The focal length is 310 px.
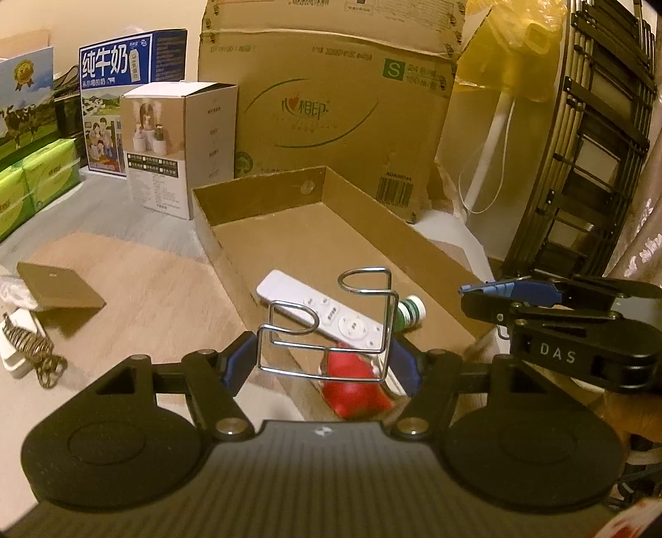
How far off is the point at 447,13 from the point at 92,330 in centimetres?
58.0

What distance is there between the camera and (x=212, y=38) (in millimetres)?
371

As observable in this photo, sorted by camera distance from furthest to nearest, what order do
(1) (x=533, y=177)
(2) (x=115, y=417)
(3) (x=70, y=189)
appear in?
(1) (x=533, y=177) > (3) (x=70, y=189) > (2) (x=115, y=417)

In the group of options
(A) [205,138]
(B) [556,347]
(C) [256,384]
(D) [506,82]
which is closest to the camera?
(B) [556,347]

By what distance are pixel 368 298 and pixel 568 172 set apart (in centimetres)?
89.8

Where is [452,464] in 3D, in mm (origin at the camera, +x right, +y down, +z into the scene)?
(25, 38, 46)

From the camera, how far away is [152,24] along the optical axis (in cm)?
81.9

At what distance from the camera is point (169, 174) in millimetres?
376

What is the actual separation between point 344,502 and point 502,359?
71 mm

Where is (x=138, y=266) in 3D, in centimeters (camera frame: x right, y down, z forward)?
(-22.3, 0.5, 32.6)

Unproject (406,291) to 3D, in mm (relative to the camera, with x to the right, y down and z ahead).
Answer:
(102, 36, 363)

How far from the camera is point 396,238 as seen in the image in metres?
0.382

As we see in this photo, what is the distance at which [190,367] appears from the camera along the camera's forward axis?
3.40 inches

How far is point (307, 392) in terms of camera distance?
19.9cm

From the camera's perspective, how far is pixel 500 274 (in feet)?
3.130

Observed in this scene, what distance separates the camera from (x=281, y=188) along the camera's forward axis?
0.435 meters

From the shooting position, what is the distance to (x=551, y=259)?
885mm

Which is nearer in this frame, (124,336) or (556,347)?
(556,347)

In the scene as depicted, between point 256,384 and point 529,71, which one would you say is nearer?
point 256,384

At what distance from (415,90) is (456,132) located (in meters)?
0.686

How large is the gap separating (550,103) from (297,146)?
2.987 ft

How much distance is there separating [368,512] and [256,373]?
232mm

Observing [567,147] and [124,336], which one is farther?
[567,147]
